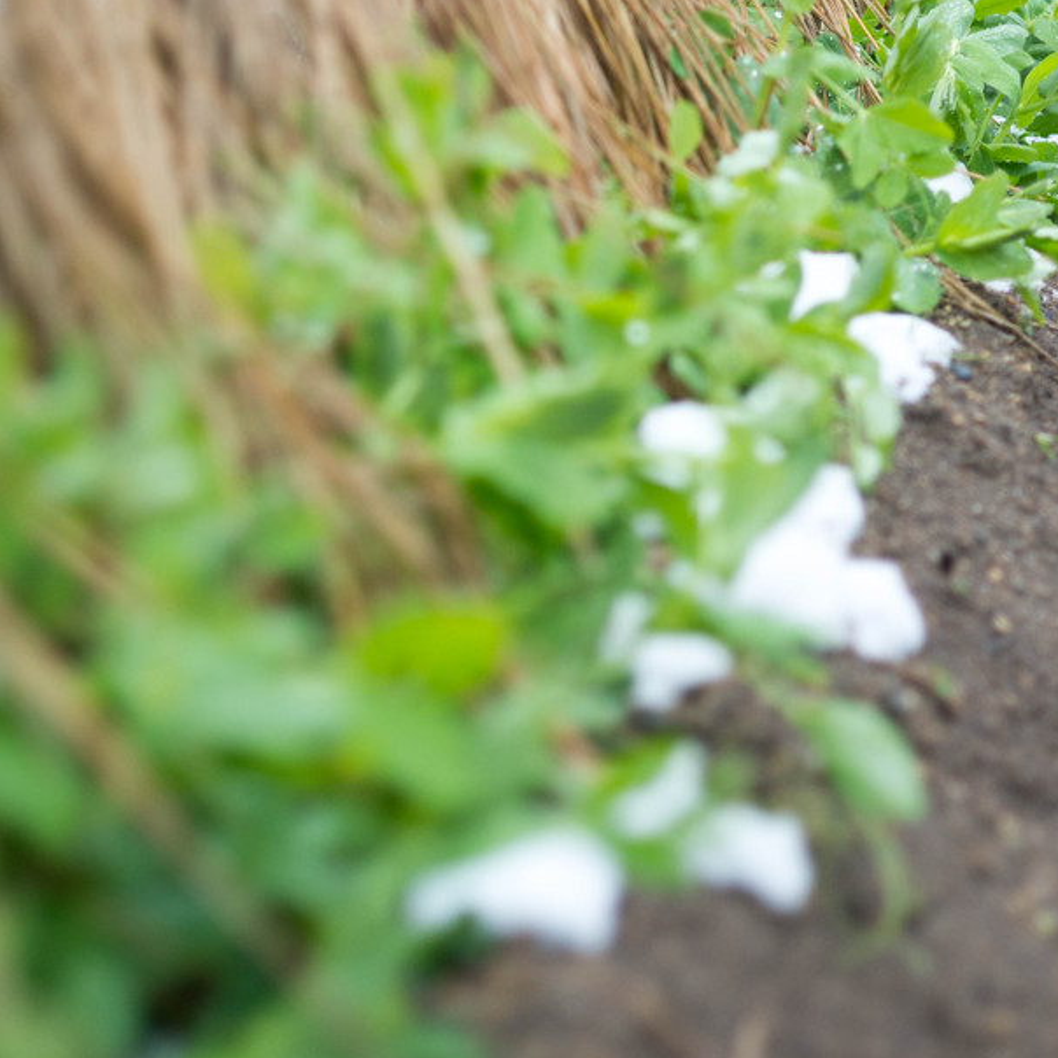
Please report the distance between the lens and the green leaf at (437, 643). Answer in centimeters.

62.6

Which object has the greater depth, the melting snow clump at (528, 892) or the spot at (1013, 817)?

spot at (1013, 817)

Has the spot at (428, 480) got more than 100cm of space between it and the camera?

No.

